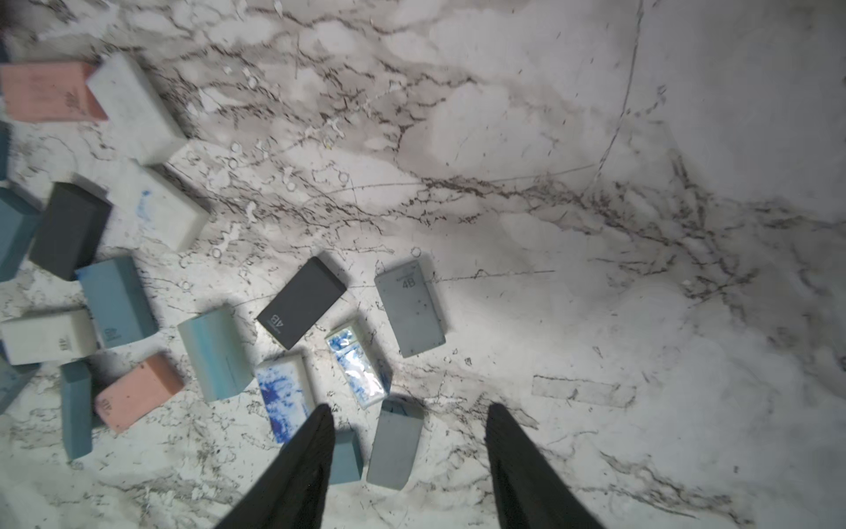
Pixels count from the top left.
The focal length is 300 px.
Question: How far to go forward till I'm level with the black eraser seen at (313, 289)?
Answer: Looks like 7.1 cm.

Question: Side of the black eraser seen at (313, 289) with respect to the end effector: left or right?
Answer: The answer is left.

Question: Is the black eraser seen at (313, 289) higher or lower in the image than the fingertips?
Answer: In the image, the black eraser seen at (313, 289) appears higher than the fingertips.

